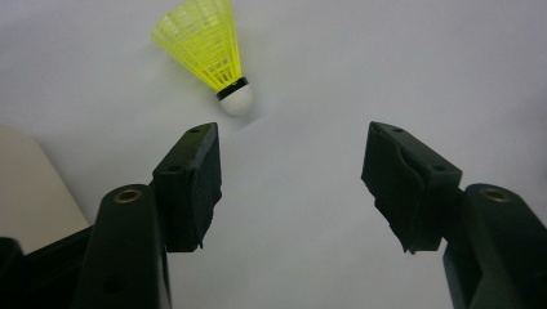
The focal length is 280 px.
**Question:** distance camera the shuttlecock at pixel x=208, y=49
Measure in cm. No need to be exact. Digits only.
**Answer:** 19

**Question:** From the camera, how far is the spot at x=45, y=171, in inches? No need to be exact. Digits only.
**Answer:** 7

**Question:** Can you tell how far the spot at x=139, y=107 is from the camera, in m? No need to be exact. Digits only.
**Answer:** 0.22

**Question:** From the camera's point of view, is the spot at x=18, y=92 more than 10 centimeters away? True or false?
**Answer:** True.

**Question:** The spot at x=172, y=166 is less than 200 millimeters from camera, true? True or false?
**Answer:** True.

